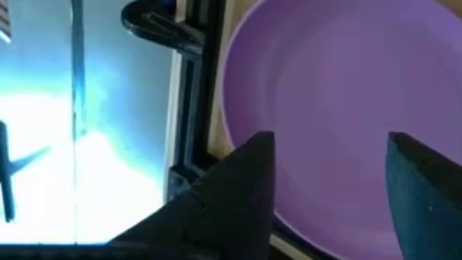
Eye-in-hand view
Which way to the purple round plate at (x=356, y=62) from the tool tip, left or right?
right

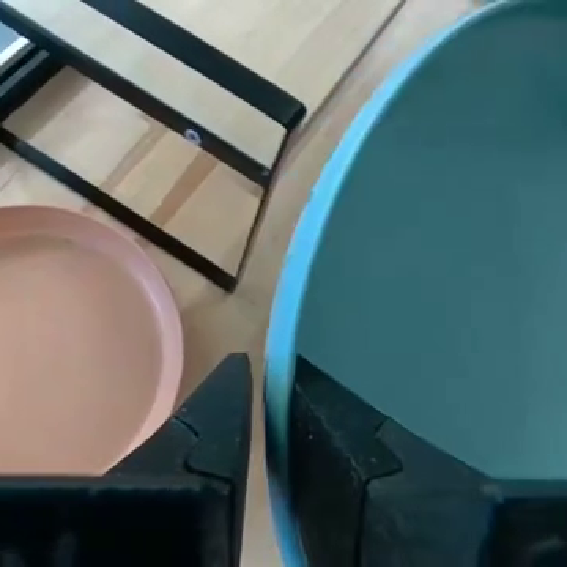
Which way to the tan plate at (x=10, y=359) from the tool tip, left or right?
left

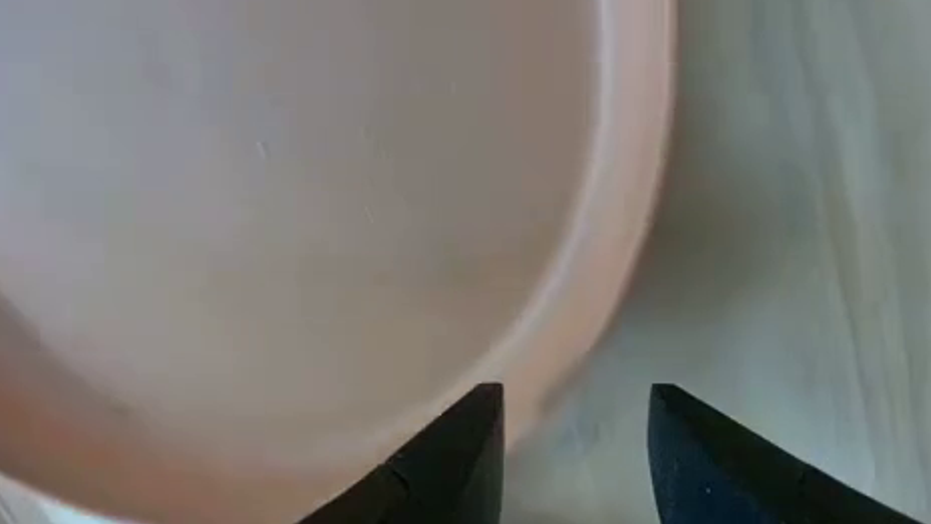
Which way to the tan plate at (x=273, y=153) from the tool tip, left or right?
left

